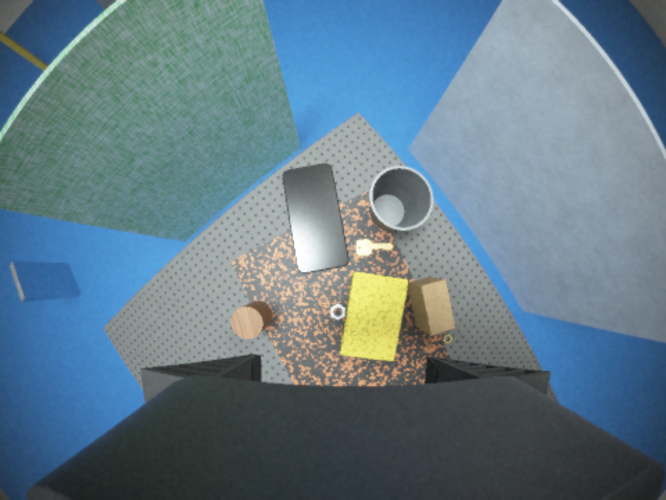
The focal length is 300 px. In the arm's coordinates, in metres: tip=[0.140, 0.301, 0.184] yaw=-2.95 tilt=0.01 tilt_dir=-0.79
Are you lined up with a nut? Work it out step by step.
Nut: at (342, 314)
Spot straight below the gripper: (336, 308)
Offset right in the picture ≈ 0.007 m
Offset up in the picture ≈ -0.006 m
Picture right, in the arm's axes = (cos(yaw), sin(yaw)) = (cos(-2.95), sin(-2.95)) = (-0.982, -0.190)
Picture up, in the arm's axes = (-sin(yaw), cos(yaw)) = (0.190, -0.982)
Move = offset right × picture right + offset up × picture up = 0.007 × (-0.982, -0.190) + (-0.006) × (0.190, -0.982) = (-0.008, 0.005) m
Goal = tip + move = (0.140, 0.301) + (-0.008, 0.005) = (0.132, 0.306) m
Length of the move = √((-0.008)² + 0.005²) = 0.009 m
Lined up (within 0.02 m)? 0.009 < 0.02, so yes
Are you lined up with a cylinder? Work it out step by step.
Cylinder: at (251, 320)
Spot straight below the gripper: (336, 308)
Offset right in the picture ≈ -0.104 m
Offset up in the picture ≈ -0.009 m
Picture right, in the arm's axes = (cos(yaw), sin(yaw)) = (cos(-2.95), sin(-2.95)) = (-0.982, -0.190)
Picture up, in the arm's axes = (-sin(yaw), cos(yaw)) = (0.190, -0.982)
Move = offset right × picture right + offset up × picture up = -0.104 × (-0.982, -0.190) + (-0.009) × (0.190, -0.982) = (0.100, 0.029) m
Goal = tip + move = (0.140, 0.301) + (0.100, 0.029) = (0.240, 0.330) m
Length of the move = √(0.100² + 0.029²) = 0.104 m
Lined up (within 0.02 m)? 0.104 ≥ 0.02, so no
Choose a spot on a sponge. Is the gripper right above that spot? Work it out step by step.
Sponge: at (373, 317)
Spot straight below the gripper: (336, 308)
Offset right in the picture ≈ 0.047 m
Offset up in the picture ≈ -0.006 m
Picture right, in the arm's axes = (cos(yaw), sin(yaw)) = (cos(-2.95), sin(-2.95)) = (-0.982, -0.190)
Picture up, in the arm's axes = (-sin(yaw), cos(yaw)) = (0.190, -0.982)
Move = offset right × picture right + offset up × picture up = 0.047 × (-0.982, -0.190) + (-0.006) × (0.190, -0.982) = (-0.047, -0.003) m
Goal = tip + move = (0.140, 0.301) + (-0.047, -0.003) = (0.093, 0.298) m
Length of the move = √((-0.047)² + (-0.003)²) = 0.047 m
Lined up (within 0.02 m)? 0.047 ≥ 0.02, so no
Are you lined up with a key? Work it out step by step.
Key: at (369, 246)
Spot straight below the gripper: (336, 308)
Offset right in the picture ≈ 0.043 m
Offset up in the picture ≈ 0.086 m
Picture right, in the arm's axes = (cos(yaw), sin(yaw)) = (cos(-2.95), sin(-2.95)) = (-0.982, -0.190)
Picture up, in the arm's axes = (-sin(yaw), cos(yaw)) = (0.190, -0.982)
Move = offset right × picture right + offset up × picture up = 0.043 × (-0.982, -0.190) + 0.086 × (0.190, -0.982) = (-0.026, -0.093) m
Goal = tip + move = (0.140, 0.301) + (-0.026, -0.093) = (0.114, 0.208) m
Length of the move = √((-0.026)² + (-0.093)²) = 0.097 m
Lined up (within 0.02 m)? 0.097 ≥ 0.02, so no
